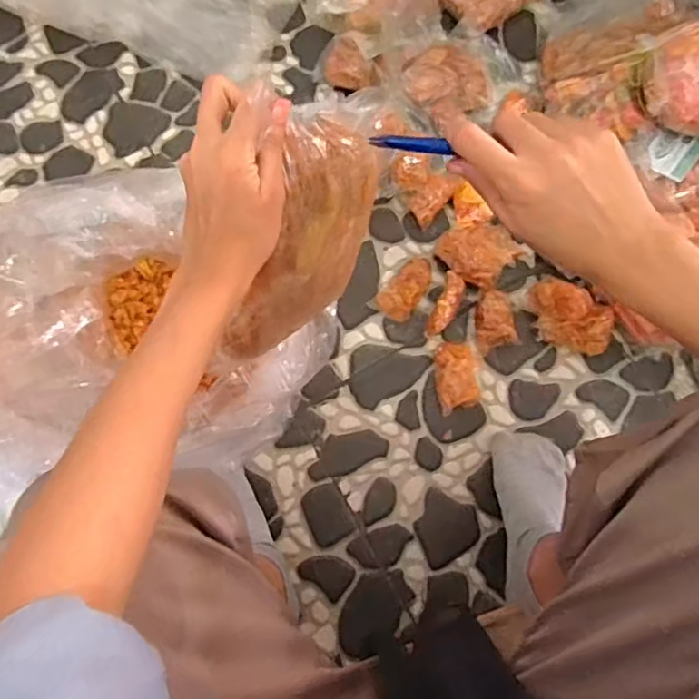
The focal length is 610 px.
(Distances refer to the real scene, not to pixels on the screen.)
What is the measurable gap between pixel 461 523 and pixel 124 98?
0.73 meters

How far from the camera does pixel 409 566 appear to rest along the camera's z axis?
710mm

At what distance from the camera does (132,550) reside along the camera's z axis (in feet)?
0.95

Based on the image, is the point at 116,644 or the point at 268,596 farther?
the point at 268,596

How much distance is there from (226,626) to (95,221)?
42.2cm

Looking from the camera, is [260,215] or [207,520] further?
[207,520]

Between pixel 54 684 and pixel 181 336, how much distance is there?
17.0 centimetres

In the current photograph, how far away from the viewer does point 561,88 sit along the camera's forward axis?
2.613ft

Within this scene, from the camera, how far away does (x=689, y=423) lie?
15.11 inches

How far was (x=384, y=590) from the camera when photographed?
703mm

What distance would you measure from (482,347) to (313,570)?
0.33m

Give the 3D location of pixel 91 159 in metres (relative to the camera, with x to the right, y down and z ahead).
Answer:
(-0.362, -0.267, 0.830)

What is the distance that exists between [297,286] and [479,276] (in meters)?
0.36

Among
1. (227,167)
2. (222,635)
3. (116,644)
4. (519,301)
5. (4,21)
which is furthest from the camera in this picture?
(4,21)

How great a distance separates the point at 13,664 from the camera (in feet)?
0.75

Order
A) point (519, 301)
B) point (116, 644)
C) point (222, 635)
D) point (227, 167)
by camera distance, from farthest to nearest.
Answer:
1. point (519, 301)
2. point (222, 635)
3. point (227, 167)
4. point (116, 644)

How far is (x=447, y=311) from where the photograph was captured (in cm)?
74.1

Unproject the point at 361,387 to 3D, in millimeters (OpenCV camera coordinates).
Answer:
(14, 45, 764)

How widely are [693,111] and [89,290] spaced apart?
2.364ft

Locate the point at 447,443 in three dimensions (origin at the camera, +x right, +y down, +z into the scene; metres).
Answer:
(0.118, 0.112, 0.749)

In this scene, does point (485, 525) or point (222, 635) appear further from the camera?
point (485, 525)

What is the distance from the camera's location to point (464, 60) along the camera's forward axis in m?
0.83

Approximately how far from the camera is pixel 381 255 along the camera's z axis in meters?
0.81
